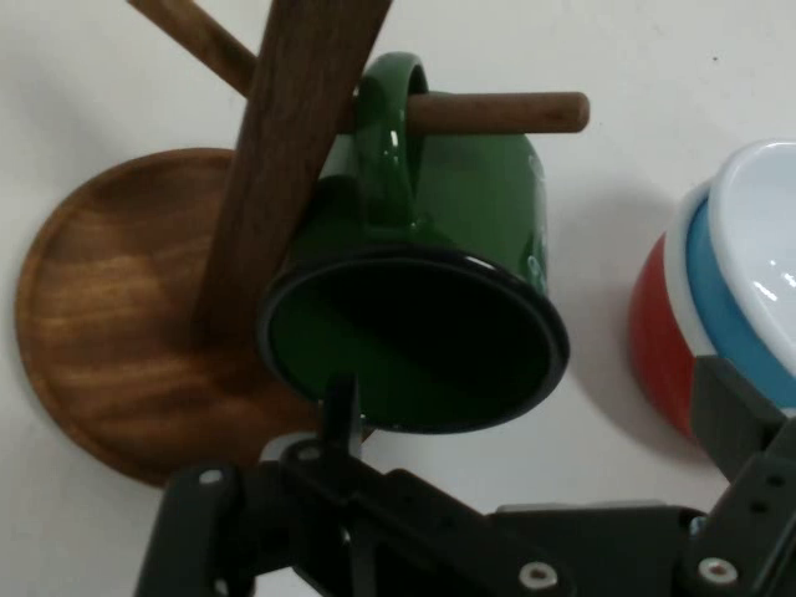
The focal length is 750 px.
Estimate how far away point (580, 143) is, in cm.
45.6
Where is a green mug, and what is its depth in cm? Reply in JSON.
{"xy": [411, 289], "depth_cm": 27.9}
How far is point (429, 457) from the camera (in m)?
0.326
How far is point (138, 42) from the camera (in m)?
0.366
